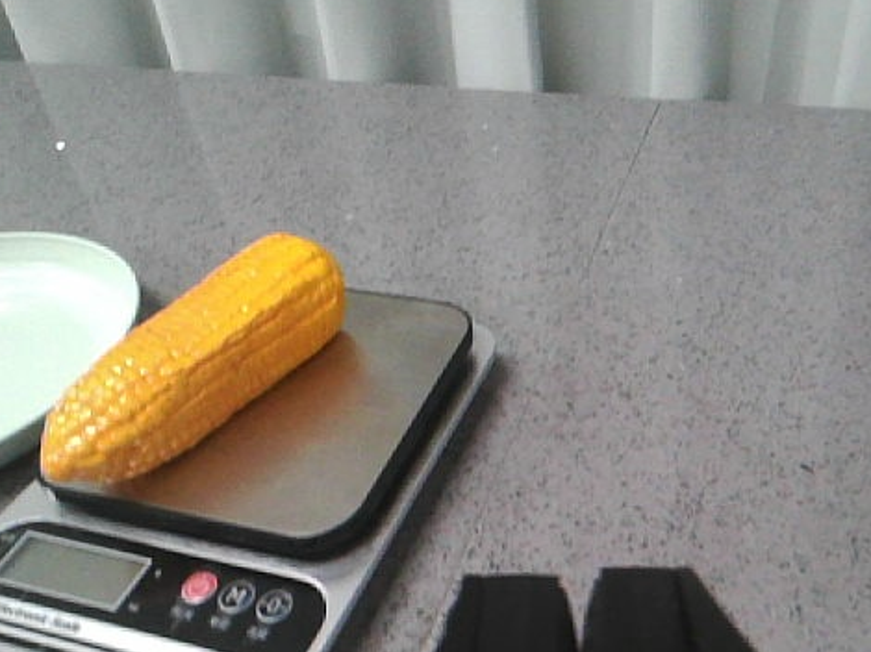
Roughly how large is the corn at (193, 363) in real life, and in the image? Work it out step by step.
Physical size ≈ 13.3 cm
Edge pixels: (46, 477), (333, 257)
Size in pixels = √((333 − 46)² + (477 − 257)²) = 362 px
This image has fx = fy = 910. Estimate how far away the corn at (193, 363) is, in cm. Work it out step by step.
Distance = focal length × physical size ÷ size in pixels = 910 × 13.3 ÷ 362 = 33.4 cm
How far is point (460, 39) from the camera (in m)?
0.690
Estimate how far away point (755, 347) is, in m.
0.435
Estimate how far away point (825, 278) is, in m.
0.477
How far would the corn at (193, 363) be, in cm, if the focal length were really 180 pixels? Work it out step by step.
Distance = focal length × physical size ÷ size in pixels = 180 × 13.3 ÷ 362 = 6.6 cm
